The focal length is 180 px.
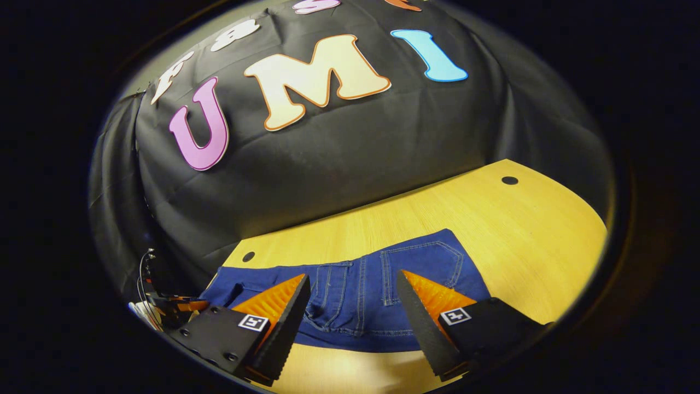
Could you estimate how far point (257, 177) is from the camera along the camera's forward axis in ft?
1.508

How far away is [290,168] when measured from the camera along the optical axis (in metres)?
0.456

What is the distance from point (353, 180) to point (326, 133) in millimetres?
163

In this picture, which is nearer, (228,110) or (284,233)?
(228,110)

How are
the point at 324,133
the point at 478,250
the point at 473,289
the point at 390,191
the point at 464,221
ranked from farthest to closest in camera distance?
the point at 390,191, the point at 324,133, the point at 464,221, the point at 478,250, the point at 473,289

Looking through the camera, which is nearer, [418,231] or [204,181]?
[418,231]

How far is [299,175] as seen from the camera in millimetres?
468

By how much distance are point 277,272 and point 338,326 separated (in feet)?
0.730

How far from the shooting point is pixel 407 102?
392 millimetres

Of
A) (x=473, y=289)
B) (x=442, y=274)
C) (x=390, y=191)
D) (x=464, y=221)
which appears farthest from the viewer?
(x=390, y=191)

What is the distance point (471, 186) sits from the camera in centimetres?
43.2

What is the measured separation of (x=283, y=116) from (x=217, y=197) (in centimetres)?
39.0

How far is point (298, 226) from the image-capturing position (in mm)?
556

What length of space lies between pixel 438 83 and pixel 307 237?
665 mm

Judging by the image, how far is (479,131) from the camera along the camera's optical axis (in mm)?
437

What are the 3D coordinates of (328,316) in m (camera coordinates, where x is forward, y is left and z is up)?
(0.197, 0.030, -0.186)

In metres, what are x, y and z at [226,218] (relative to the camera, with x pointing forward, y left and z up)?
(0.530, 0.461, -0.072)

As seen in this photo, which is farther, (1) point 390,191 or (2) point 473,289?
(1) point 390,191

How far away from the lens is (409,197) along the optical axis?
496mm

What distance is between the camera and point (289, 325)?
75 mm

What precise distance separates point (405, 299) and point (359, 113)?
451 millimetres

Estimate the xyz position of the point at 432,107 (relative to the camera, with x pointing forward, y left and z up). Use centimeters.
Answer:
(39.8, -24.0, 30.8)

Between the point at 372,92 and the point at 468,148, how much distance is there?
14.75 inches
